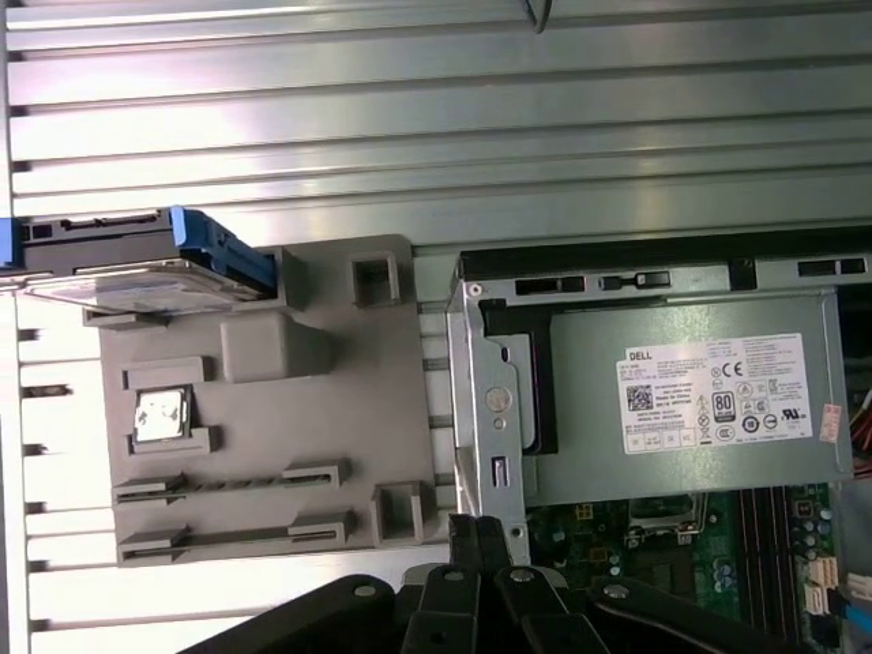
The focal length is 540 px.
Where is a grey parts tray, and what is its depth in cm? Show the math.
Pixel: (304, 455)
Endpoints: (108, 421), (425, 386)
Size in pixels = sqrt((425 - 108)^2 + (421 - 386)^2) = 319 px
Physical size: about 21.7 cm
Distance from the camera = focal length * physical size / size in pixels = 540 * 21.7 / 319 = 36.7 cm
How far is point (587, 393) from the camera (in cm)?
21.6
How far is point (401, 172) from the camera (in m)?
0.381
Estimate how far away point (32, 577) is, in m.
0.367
